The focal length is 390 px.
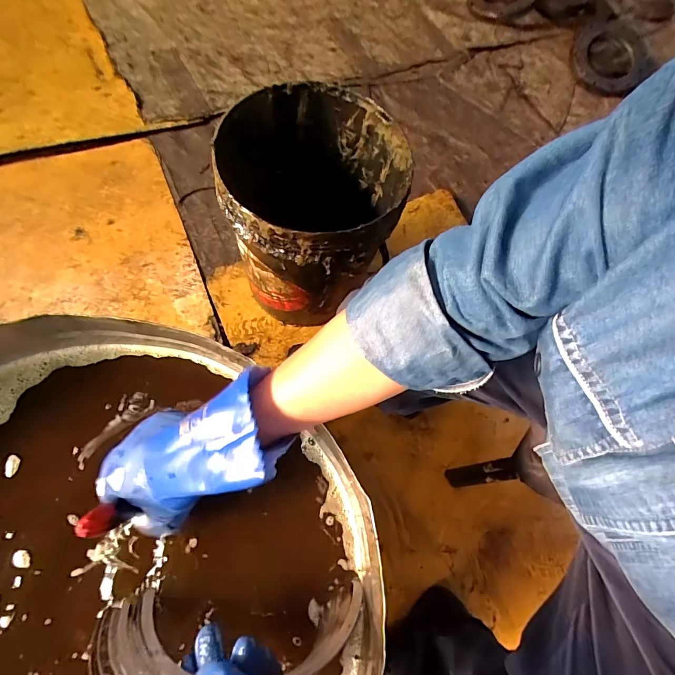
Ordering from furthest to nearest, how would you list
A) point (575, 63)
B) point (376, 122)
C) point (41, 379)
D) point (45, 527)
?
point (575, 63) → point (376, 122) → point (41, 379) → point (45, 527)

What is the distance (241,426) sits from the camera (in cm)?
29.2

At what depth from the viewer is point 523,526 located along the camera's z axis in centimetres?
72.5

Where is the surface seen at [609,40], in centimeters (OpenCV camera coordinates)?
(91.2, -99.3, 129.1)

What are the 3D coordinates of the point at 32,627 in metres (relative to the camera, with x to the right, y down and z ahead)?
(-0.290, 0.277, 0.368)

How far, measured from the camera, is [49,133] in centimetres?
96.4

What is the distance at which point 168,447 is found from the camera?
312 mm

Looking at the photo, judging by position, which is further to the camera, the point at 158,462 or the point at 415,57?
the point at 415,57

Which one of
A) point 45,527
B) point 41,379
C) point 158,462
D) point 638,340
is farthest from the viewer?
point 41,379

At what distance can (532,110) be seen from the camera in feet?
3.867

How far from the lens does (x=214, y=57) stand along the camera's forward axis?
3.285ft

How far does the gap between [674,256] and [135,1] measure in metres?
1.571

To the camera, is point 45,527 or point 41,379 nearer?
point 45,527

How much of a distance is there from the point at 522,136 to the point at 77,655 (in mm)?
1393

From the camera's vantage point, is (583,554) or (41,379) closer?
(583,554)

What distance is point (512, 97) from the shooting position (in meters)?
1.147

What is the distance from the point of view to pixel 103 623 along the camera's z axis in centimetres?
35.9

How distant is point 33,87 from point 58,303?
68.4 centimetres

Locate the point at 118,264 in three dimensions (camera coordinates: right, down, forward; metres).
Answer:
(-0.473, -0.158, 0.835)

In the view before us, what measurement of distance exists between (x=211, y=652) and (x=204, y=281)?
65.7 cm

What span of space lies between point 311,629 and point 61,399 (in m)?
0.372

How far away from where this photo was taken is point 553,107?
1216 mm

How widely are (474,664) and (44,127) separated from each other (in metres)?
1.350
